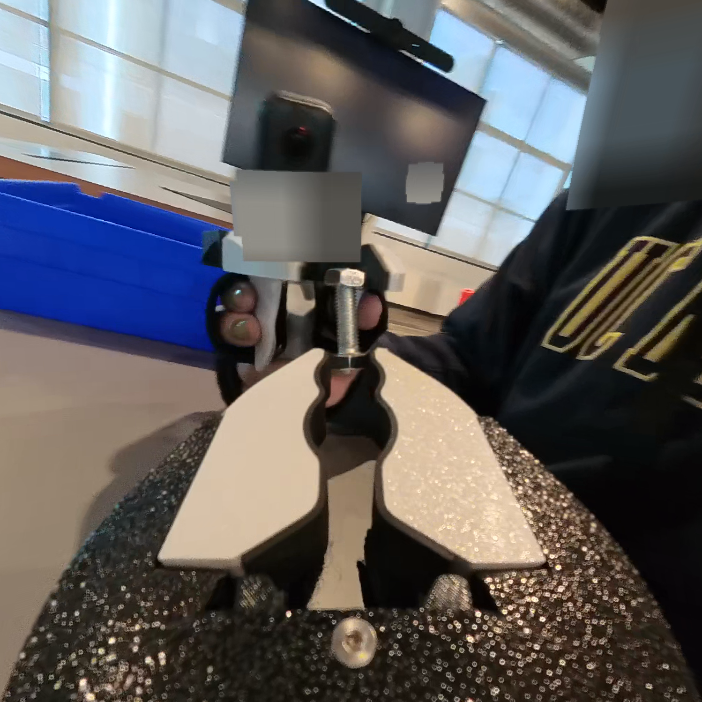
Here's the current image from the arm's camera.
<question>Say which is nearer to the lens: the point at (155, 34) or the point at (678, 354). Answer in a sentence.</question>
<answer>For the point at (155, 34) versus the point at (678, 354), closer to the camera is the point at (678, 354).</answer>
<question>Based on this photo, what's the distance between the point at (97, 88) and the point at (559, 126) (m)? Round it. Answer in a sentence.</question>
<answer>The distance separating the point at (97, 88) and the point at (559, 126) is roughly 4.4 meters.</answer>
<question>Is the point at (559, 126) nearer to the camera than the point at (97, 88), or the other way round? Answer in a sentence.</question>
<answer>In the depth comparison of the point at (97, 88) and the point at (559, 126), the closer one is the point at (97, 88).</answer>
<question>Can you tell how far the point at (164, 340) is from the camera (m)? Round it. Answer in a sentence.</question>
<answer>Measured from the camera, the point at (164, 340) is 0.4 meters away.</answer>
<question>What depth would a depth sensor at the camera report for the point at (190, 57) (m)? Round it. Answer in a sentence.</question>
<answer>The distance from the camera to the point at (190, 57) is 3.4 meters.</answer>
<question>How far from the camera would you say the point at (566, 333) is (m)? Round it. Answer in a sentence.</question>
<answer>The estimated depth of the point at (566, 333) from the camera is 0.3 meters.</answer>
<question>I want to know how far the point at (190, 57) is from the point at (155, 34). Use m. Round it. Reply in plain English.</question>
<answer>Straight-line distance, the point at (190, 57) to the point at (155, 34): 0.3 meters.</answer>
